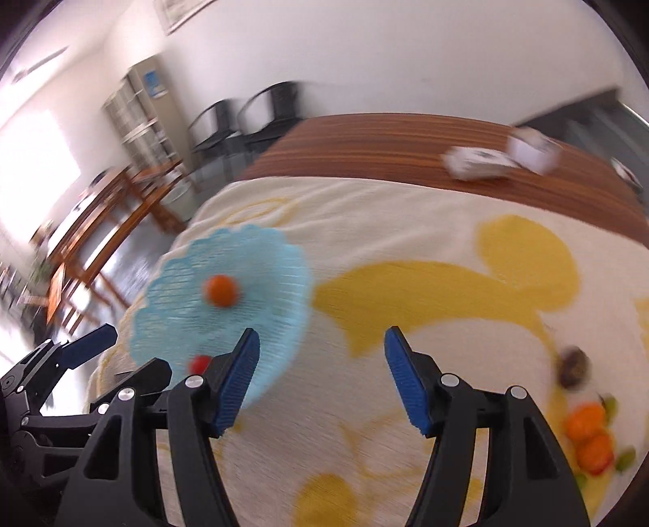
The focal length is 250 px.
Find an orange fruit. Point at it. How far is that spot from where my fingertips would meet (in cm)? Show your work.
Where the fingertips would meet: pixel (324, 336), depth ≈ 12.9 cm
Orange fruit: pixel (219, 290), depth ≈ 25.5 cm
Forward = object depth - fingertip depth = 25.5 - 12.9 = 12.6 cm
Right of the fingertips ≈ -11.3 cm
Down from the fingertips ≈ -1.3 cm
Total distance = sqrt(forward^2 + right^2 + down^2) = sqrt(12.6^2 + (-11.3)^2 + (-1.3)^2) = 17.0 cm
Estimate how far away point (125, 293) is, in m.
1.61
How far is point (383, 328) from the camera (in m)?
0.22
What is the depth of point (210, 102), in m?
2.09
